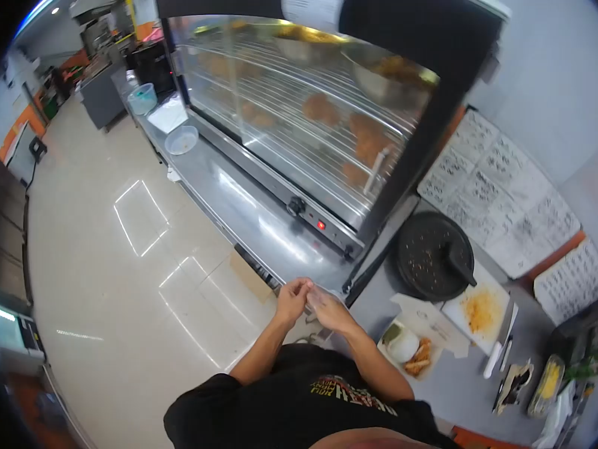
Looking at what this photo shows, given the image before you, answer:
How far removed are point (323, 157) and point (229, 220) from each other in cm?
64.0

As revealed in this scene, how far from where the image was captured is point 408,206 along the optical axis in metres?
0.769

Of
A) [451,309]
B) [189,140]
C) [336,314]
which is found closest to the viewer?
[336,314]

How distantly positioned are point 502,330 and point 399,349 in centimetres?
47.4

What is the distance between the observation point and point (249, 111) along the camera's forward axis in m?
0.653

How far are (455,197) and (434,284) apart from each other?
0.322m

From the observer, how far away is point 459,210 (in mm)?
676

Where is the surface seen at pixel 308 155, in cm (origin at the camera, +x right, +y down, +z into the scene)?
(2.5, -19.0, 61.3)

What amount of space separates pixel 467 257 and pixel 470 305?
166mm

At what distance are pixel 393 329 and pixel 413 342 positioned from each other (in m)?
0.069

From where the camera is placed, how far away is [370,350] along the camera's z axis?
0.382 m

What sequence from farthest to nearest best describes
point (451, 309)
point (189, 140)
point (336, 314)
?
point (189, 140) > point (451, 309) > point (336, 314)

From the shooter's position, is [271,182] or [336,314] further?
[271,182]

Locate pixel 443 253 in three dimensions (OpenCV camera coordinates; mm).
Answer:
(455, 91, 620)

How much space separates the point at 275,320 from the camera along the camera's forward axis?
1.495 feet

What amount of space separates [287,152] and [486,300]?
83.7 cm

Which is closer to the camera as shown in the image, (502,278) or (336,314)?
(336,314)

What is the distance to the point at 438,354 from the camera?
47.7 cm

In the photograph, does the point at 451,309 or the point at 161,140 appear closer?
the point at 451,309

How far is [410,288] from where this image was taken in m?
0.584

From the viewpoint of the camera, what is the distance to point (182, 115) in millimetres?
990

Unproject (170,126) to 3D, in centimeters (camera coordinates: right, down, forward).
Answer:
(-64.4, -47.7, 93.7)

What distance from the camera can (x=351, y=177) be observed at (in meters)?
0.554
